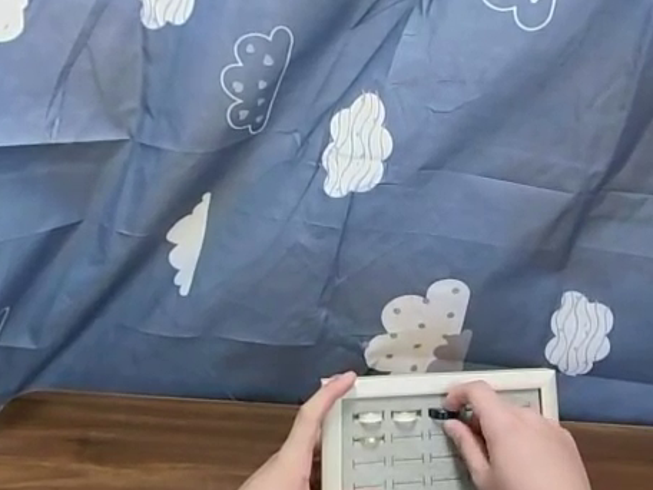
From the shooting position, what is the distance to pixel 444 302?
783 millimetres

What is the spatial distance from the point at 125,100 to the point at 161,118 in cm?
4.8

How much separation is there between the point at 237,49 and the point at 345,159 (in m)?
0.17

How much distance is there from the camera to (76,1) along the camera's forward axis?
26.16 inches

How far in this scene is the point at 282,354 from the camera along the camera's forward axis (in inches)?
33.76

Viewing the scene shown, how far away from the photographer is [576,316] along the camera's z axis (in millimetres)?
779

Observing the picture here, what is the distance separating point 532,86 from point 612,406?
0.46 meters

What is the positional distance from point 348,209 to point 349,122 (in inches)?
4.12

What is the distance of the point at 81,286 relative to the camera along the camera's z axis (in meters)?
0.79

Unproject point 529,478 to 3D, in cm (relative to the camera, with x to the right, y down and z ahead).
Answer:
(13.9, 17.6, 46.5)

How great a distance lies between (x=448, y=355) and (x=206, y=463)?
11.67 inches

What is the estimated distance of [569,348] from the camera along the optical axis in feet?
2.62

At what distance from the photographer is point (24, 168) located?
71.0 centimetres

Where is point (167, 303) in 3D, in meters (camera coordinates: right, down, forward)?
(-0.178, 0.073, 0.832)

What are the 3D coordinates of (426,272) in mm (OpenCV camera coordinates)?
(115, 35, 771)

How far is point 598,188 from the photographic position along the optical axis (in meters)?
0.70

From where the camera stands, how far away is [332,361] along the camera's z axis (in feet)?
2.80
